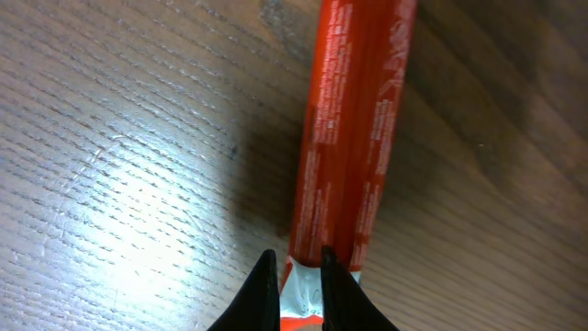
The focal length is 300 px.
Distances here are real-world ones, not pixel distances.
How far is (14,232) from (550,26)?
19.4 centimetres

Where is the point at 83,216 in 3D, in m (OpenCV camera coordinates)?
(-0.070, 0.018, 0.099)

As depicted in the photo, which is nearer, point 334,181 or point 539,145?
point 334,181

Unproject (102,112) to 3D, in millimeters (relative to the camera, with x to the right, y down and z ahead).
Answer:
(-59, -16, 92)

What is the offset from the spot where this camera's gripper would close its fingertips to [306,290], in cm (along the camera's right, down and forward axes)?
(0.5, 0.5, 0.0)

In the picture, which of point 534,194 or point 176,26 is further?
point 534,194

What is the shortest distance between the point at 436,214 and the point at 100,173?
0.121m

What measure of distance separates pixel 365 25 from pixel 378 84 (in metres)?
0.017

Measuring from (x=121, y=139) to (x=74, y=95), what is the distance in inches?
0.72

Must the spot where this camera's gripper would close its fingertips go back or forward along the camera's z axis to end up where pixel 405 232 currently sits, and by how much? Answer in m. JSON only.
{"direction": "forward", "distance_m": 0.020}

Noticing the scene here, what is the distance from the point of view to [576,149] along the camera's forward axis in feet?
0.376

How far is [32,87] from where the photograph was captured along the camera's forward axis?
8.8cm

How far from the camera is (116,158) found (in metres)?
0.096

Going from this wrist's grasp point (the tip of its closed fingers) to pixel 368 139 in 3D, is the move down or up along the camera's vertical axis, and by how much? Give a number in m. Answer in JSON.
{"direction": "up", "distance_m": 0.042}

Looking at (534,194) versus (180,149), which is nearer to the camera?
(180,149)

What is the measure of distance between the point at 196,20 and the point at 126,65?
0.025 metres

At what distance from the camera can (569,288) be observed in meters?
0.132

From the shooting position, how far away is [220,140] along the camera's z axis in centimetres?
9.8

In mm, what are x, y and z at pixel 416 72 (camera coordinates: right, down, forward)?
(42, -31, 100)

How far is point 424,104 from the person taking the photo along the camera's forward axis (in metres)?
0.103

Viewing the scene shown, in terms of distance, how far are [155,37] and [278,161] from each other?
0.176 feet

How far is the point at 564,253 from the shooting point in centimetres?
12.7

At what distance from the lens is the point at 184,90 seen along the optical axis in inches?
3.66

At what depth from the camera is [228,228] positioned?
0.106 meters

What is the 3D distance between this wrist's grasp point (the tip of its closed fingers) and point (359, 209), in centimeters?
3.0
